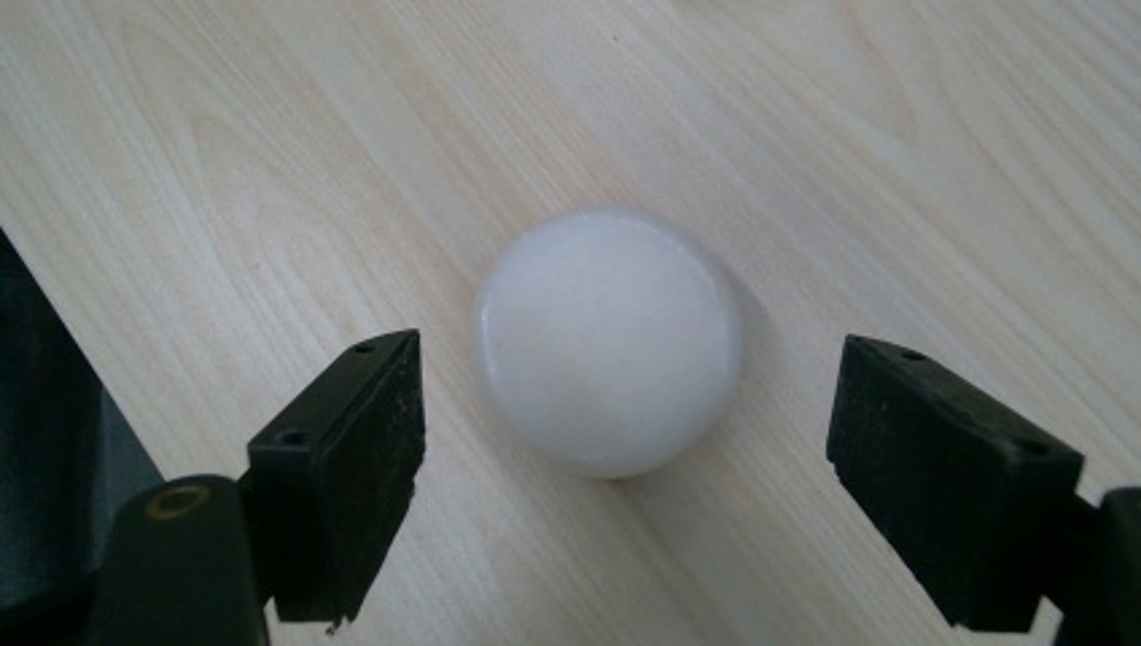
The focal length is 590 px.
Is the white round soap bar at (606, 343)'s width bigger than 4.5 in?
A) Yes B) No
B
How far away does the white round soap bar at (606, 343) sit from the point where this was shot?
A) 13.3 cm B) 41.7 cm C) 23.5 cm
A
